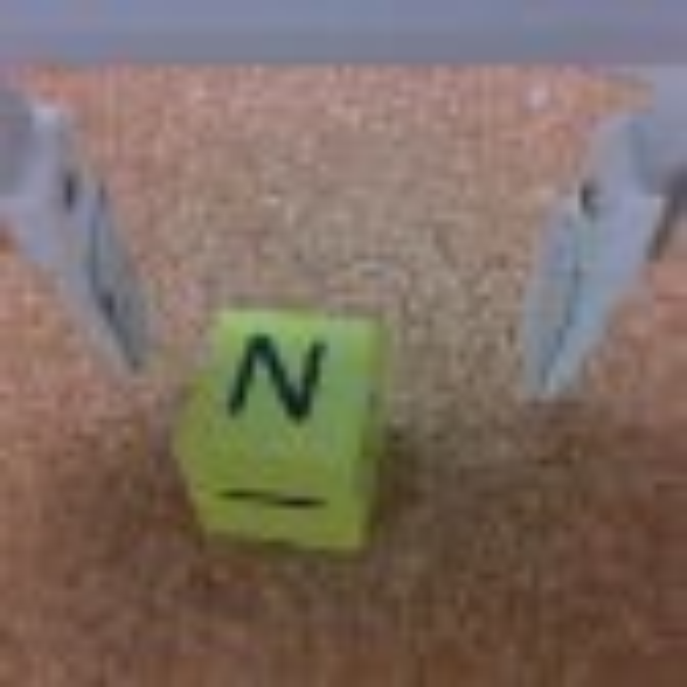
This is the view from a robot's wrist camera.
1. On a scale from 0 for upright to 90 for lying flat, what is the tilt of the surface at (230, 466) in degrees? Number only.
2
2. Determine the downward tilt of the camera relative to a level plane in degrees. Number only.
49
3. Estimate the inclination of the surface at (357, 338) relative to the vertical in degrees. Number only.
89
